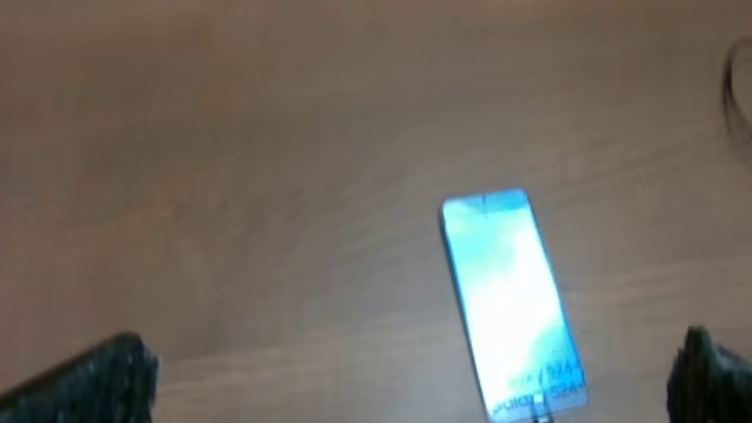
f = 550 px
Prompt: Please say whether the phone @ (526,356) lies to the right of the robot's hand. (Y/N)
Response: Y

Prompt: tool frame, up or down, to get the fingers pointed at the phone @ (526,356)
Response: down

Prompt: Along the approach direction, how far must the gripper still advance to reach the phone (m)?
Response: 0.224 m

